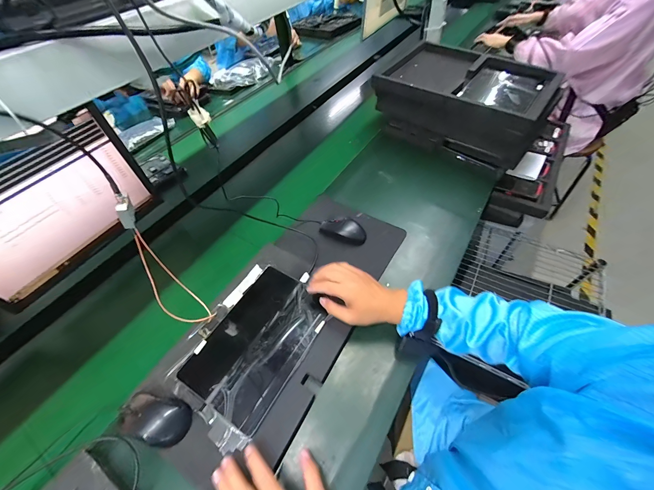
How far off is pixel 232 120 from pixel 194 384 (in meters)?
1.091

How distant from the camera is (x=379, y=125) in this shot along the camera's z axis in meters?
0.930

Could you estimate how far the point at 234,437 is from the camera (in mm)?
416

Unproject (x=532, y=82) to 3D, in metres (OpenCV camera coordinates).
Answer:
(0.520, -0.412, 0.699)

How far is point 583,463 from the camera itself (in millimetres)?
212

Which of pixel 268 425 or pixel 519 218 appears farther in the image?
pixel 519 218

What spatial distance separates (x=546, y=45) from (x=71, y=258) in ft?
5.052

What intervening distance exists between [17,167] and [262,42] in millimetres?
1283

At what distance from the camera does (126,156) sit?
0.603m

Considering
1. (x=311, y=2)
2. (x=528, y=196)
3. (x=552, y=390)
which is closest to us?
(x=552, y=390)

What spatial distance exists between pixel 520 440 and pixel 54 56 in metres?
0.576

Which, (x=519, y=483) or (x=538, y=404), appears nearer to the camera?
(x=519, y=483)

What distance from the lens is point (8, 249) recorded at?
19.98 inches

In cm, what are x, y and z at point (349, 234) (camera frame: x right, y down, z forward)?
(4.9, -2.3, 62.0)

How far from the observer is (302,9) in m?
1.761

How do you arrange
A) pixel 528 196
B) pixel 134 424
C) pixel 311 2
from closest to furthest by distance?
pixel 134 424, pixel 528 196, pixel 311 2

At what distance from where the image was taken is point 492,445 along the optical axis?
1.066 feet

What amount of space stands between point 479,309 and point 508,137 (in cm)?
49.0

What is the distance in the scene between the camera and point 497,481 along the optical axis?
0.879ft

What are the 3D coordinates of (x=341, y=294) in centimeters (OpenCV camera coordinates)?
(2.5, 8.4, 47.2)

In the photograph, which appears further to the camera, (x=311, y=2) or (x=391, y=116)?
(x=311, y=2)

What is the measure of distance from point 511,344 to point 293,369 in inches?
13.32

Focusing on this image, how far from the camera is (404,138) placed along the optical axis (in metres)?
0.885
